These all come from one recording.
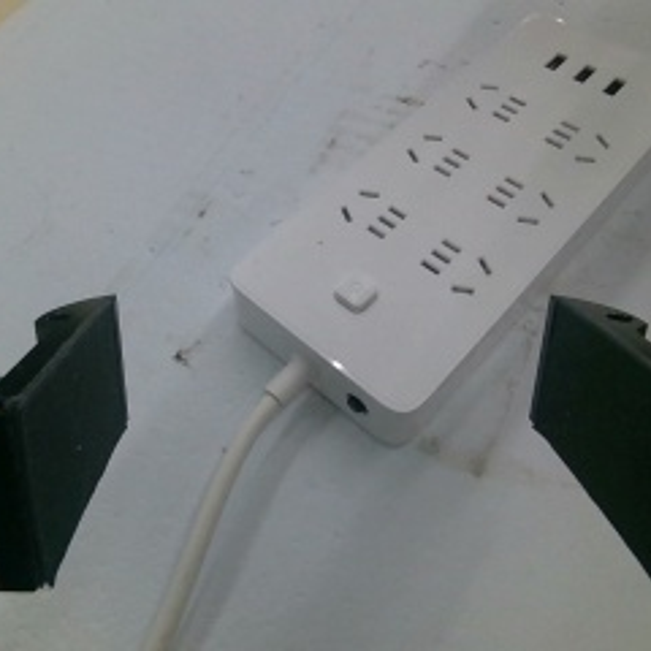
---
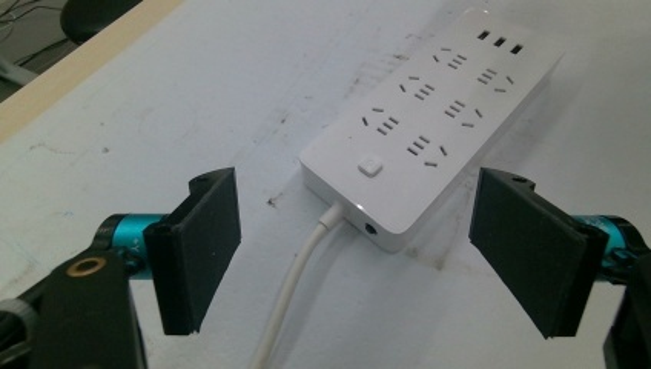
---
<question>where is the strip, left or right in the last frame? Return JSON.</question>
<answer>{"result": "right"}</answer>
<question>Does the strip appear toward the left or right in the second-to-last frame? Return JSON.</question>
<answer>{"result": "right"}</answer>
